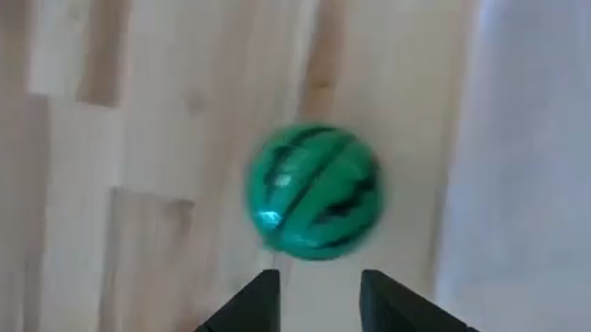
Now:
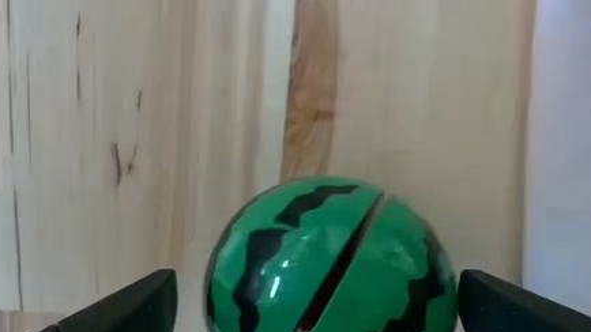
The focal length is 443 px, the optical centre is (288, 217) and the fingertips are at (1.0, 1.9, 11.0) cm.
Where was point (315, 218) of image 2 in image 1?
[310, 143]
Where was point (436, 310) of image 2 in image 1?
[369, 198]
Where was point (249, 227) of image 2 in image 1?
[274, 145]
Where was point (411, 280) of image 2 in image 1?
[356, 180]
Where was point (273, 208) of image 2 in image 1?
[287, 137]
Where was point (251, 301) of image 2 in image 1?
[272, 182]
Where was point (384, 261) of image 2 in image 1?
[345, 171]
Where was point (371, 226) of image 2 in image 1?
[341, 150]
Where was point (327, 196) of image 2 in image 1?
[319, 132]
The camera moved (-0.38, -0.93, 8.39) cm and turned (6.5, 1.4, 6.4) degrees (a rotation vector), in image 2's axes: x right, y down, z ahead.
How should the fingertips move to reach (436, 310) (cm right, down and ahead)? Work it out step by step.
Same point in image 1: (369, 198)
Lens distortion: small
Corrected for the turn = (369, 198) rotated by (-6.5, -1.4, -6.4) degrees = (358, 240)
Disparity in x = 358 − 436 = -78 px
Pixels from centre = 358 − 288 = 70 px
Depth = (focal length × move right − pixels from centre × move ahead) / disparity = (443 × (-0.38) − 70 × 8.39) / (-78) = (-168.34 − 587.3) / (-78) = -755.64 / (-78) = 9.7 cm
Right of the camera = (x − centre x) × depth / focal length = (436 − 288) × 9.7 / 443 = 3.2 cm
Down from the camera = (y − centre y) × depth / focal length = (310 − 217) × 9.7 / 443 = 2.0 cm
From the fingertips = (right, down, depth) − fingertips = (3.2, 2.0, 9.7) − (1.0, 1.9, 11.0) = (2.2, 0.1, -1.3) cm
If I closed now, would that point be between the fingertips? maybe
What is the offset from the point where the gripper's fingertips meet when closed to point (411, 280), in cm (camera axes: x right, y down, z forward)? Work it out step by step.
Same point in image 1: (356, 180)
Lens distortion: small
Corrected for the turn = (356, 180) rotated by (-6.5, -1.4, -6.4) degrees = (343, 224)
Disparity in x = 343 − 411 = -68 px
Pixels from centre = 343 − 288 = 55 px
Depth = (focal length × move right − pixels from centre × move ahead) / disparity = (443 × (-0.38) − 55 × 8.39) / (-68) = (-168.34 − 461.45) / (-68) = -629.79 / (-68) = 9.3 cm
Right of the camera = (x − centre x) × depth / focal length = (411 − 288) × 9.3 / 443 = 2.6 cm
Down from the camera = (y − centre y) × depth / focal length = (280 − 217) × 9.3 / 443 = 1.3 cm
From the fingertips = (right, down, depth) − fingertips = (2.6, 1.3, 9.3) − (1.0, 1.9, 11.0) = (1.6, -0.6, -1.7) cm
If I closed now, would that point be between the fingertips? maybe
